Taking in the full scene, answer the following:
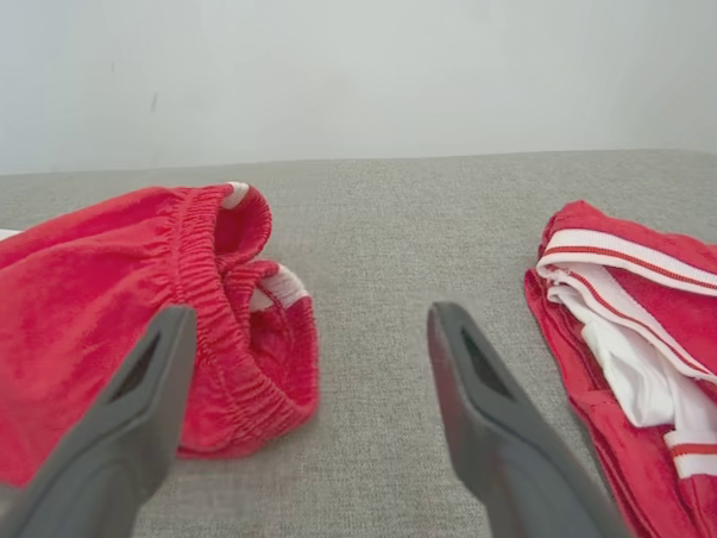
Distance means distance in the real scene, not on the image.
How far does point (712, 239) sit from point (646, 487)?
20.6cm

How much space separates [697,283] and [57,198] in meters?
0.36

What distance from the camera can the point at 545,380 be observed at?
0.23m

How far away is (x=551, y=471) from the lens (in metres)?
0.07

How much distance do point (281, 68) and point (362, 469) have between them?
462 mm

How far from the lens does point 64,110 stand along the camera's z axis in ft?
1.88

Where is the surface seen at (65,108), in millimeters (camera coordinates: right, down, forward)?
(-291, -159, 573)

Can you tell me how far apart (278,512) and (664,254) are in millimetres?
183

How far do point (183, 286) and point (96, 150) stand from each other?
1.593ft

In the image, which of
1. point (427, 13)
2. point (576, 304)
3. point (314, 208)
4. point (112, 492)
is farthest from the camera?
point (427, 13)

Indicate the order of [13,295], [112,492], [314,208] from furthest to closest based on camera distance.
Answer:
[314,208] > [13,295] > [112,492]

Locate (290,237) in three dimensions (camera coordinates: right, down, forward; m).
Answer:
(-0.038, -0.017, 0.321)

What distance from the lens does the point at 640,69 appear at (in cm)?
59.8

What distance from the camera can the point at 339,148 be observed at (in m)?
0.61

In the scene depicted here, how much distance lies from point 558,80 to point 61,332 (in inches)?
21.54

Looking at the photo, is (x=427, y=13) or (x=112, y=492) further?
(x=427, y=13)

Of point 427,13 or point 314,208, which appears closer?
point 314,208

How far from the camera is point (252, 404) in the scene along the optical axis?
0.19 m

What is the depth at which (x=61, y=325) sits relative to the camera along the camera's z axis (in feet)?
0.61

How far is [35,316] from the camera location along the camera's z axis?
7.34 inches

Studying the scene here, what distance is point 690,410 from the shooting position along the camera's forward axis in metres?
0.20

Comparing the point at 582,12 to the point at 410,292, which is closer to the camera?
the point at 410,292

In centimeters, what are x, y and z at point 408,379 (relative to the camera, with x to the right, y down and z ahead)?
(2.0, 4.4, 23.1)
